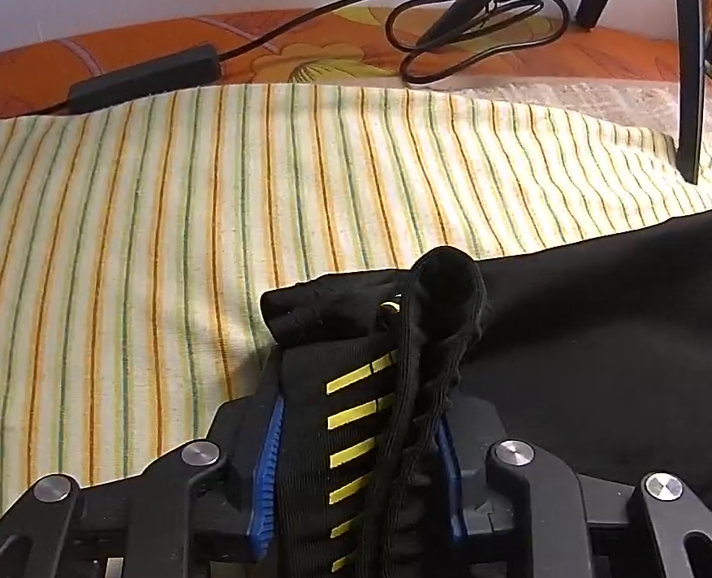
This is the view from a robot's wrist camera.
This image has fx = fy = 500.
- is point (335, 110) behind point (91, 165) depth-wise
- yep
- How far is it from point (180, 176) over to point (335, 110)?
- 2 inches
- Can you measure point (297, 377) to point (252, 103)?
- 4 inches
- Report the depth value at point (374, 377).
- 4 inches
